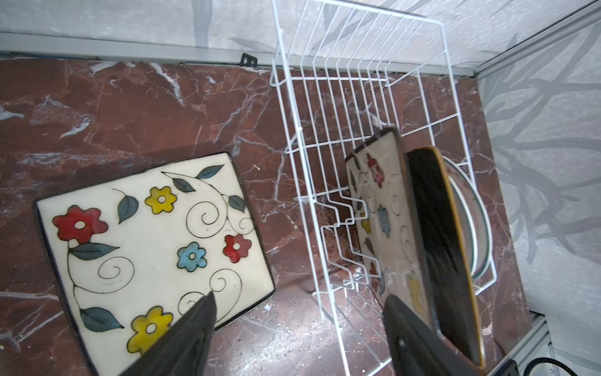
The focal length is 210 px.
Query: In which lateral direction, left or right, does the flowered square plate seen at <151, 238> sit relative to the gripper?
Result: left
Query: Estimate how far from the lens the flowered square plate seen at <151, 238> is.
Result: 26.5 cm
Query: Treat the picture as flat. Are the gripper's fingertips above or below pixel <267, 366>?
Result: above
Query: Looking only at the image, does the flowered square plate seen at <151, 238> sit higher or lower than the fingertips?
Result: higher
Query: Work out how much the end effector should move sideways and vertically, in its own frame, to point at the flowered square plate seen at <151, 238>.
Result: left: 18.4 cm, down: 8.5 cm
